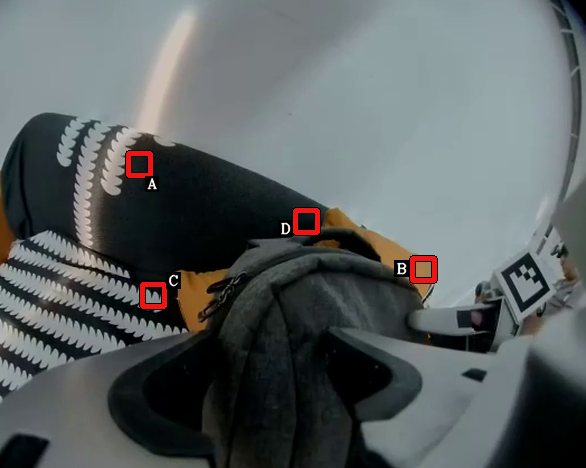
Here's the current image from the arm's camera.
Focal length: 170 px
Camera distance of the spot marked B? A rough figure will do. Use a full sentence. The spot marked B is at a depth of 49 cm.
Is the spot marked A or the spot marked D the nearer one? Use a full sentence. Measured from the camera, the closer of the spot marked A and the spot marked D is the spot marked A.
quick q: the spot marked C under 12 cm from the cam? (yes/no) No
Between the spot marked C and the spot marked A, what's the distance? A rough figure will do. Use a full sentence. Measured in 3D, the distance from the spot marked C to the spot marked A is 26 cm.
